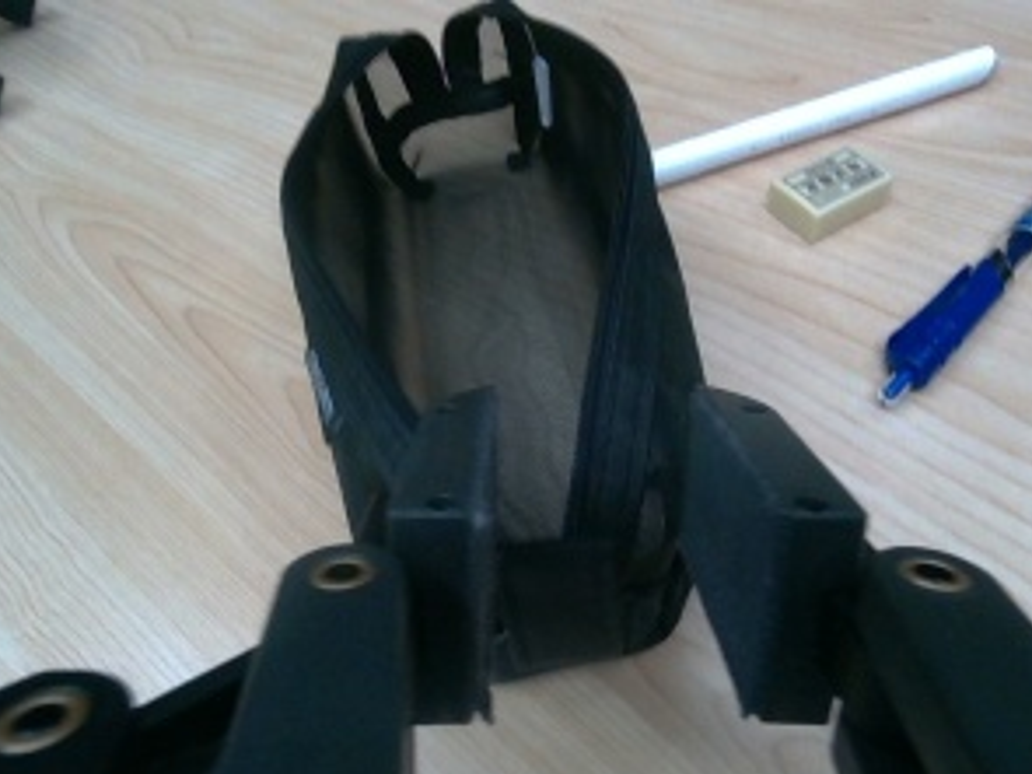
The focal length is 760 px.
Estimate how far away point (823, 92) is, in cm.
29.5
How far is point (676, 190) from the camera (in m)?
0.27
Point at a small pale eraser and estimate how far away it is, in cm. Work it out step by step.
Pixel: (830, 194)
Opposite edges: (777, 220), (880, 168)
Size in pixels = sqrt((880 - 777)^2 + (220 - 168)^2) = 115 px
True size ≈ 3.6 cm
Depth = focal length * true size / size in pixels = 760 * 3.6 / 115 = 23.8 cm
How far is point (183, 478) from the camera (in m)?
0.23
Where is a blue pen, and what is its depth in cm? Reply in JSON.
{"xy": [932, 334], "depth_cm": 21.1}
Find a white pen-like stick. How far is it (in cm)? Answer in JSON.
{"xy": [879, 96], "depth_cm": 27.4}
